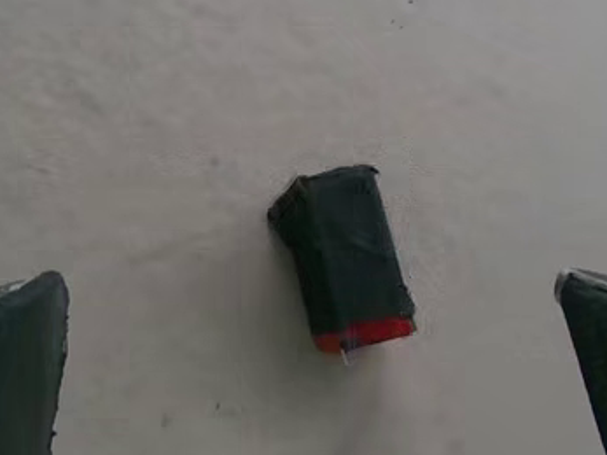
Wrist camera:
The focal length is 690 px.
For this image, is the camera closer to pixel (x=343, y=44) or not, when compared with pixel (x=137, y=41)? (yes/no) No.
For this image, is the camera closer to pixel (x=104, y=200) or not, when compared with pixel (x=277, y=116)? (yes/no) Yes.
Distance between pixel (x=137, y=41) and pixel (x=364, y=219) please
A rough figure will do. 73 millimeters.
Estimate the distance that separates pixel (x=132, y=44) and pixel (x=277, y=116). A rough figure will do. 42 millimeters.
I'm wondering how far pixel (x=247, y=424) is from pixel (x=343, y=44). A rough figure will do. 111 millimeters.
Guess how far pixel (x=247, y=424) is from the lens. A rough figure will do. 156 millimeters.
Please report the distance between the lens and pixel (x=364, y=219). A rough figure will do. 165 millimeters.
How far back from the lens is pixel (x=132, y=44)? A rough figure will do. 172 millimeters.
